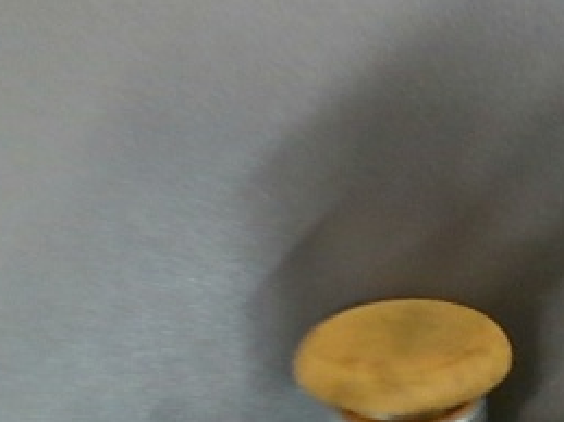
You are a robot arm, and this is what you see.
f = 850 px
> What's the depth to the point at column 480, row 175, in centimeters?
The point at column 480, row 175 sits about 15.8 centimeters away.
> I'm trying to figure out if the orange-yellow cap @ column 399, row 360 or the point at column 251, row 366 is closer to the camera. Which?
The closer one is the orange-yellow cap @ column 399, row 360.
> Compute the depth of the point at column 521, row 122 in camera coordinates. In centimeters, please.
Approximately 15.2 centimeters.
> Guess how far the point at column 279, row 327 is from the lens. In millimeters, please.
Roughly 180 millimeters from the viewpoint.
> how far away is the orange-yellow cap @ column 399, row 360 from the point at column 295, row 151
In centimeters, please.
Roughly 4.6 centimeters in a straight line.
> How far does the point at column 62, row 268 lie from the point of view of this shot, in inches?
7.5 inches from the camera.
